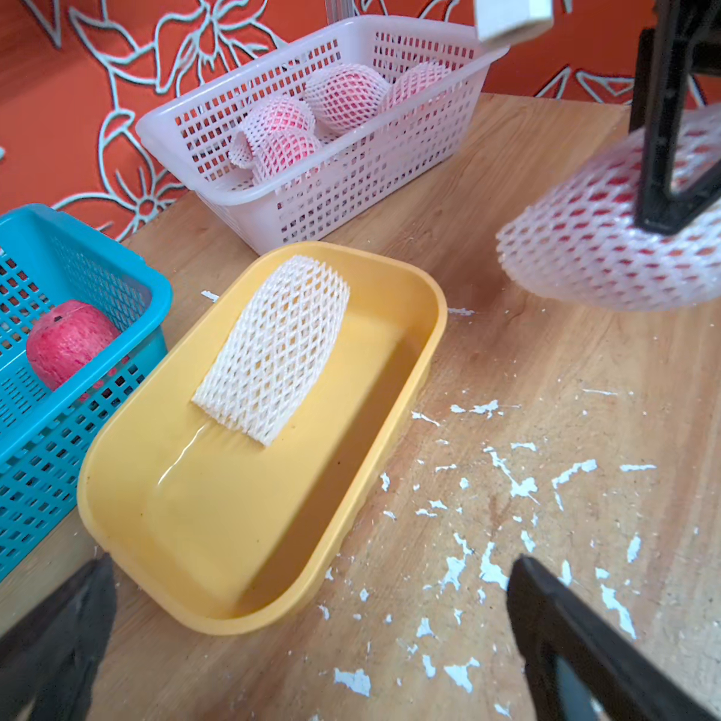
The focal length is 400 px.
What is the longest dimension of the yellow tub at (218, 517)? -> approximately 24 cm
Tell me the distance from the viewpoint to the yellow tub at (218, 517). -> approximately 27 cm
